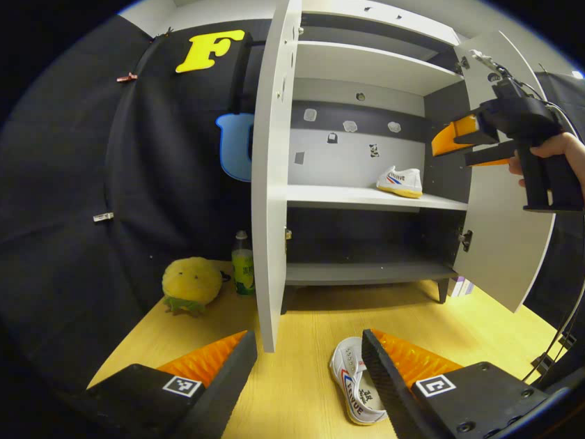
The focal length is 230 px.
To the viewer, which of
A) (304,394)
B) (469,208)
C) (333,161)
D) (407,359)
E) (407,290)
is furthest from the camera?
(333,161)

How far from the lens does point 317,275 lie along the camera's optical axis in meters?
0.459

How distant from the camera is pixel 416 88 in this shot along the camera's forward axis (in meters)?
0.547

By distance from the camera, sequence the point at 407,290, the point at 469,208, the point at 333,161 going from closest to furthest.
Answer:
the point at 469,208, the point at 407,290, the point at 333,161

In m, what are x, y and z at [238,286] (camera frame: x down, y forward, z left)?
(0.211, 0.582, 0.153)

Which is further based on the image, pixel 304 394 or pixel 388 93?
pixel 388 93

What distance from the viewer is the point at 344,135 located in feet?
2.137

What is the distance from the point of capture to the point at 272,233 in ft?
0.800

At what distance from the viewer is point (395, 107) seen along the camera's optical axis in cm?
62.0

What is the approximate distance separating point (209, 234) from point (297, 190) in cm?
48.0

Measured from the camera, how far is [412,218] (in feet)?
2.211

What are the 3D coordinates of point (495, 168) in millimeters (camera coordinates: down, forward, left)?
(-135, 319, -436)

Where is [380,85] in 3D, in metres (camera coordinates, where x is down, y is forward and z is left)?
(-0.530, 0.590, -0.289)

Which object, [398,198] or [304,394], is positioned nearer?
[304,394]

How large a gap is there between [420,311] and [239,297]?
48.8cm

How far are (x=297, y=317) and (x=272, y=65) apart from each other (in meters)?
0.534

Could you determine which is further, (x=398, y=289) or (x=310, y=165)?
(x=310, y=165)

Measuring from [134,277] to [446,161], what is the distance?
1297mm

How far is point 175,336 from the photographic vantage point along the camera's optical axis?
0.383 metres

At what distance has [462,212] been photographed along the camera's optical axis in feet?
1.457

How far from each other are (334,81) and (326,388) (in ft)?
3.018

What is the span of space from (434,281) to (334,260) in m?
0.384

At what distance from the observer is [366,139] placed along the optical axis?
25.73 inches
